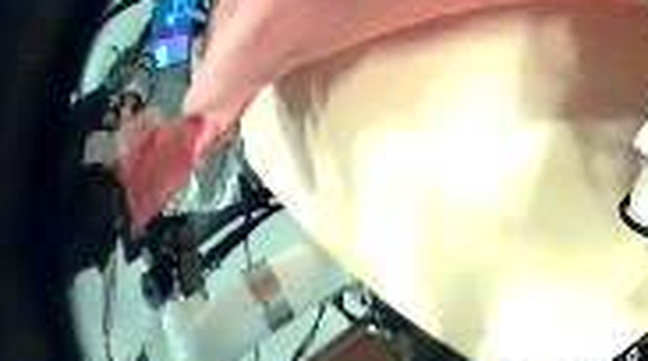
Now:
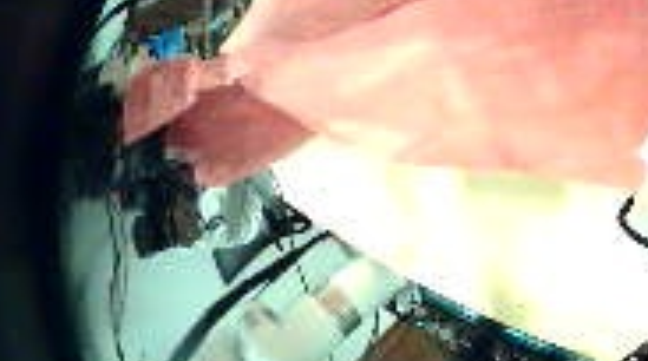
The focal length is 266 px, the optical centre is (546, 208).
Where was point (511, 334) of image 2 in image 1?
[471, 360]
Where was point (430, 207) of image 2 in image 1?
[371, 177]
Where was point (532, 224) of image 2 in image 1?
[506, 215]
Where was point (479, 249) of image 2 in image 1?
[428, 246]
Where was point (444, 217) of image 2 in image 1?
[386, 194]
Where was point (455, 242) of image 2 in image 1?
[398, 231]
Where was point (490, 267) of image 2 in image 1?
[441, 274]
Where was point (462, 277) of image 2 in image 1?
[406, 282]
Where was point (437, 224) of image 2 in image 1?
[378, 203]
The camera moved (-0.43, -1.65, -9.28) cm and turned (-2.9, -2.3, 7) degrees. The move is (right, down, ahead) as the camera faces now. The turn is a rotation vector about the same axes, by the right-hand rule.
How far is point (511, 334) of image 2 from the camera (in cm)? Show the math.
Match in image 1: (471, 360)
Lens distortion: too large to triangulate
Depth ≈ 43.4 cm
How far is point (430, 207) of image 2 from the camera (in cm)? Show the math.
Match in image 1: (371, 177)
Lens distortion: too large to triangulate
Depth ≈ 28.8 cm
